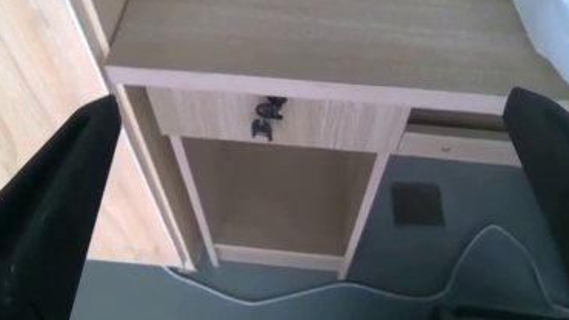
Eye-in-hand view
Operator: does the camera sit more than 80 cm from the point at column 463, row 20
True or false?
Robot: False
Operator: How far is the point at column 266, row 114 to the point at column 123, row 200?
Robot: ~33.5 cm
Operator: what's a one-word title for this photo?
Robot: desk
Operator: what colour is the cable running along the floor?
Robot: white or light grey
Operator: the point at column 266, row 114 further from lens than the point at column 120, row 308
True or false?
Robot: False
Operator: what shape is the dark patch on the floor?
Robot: it's roughly square.
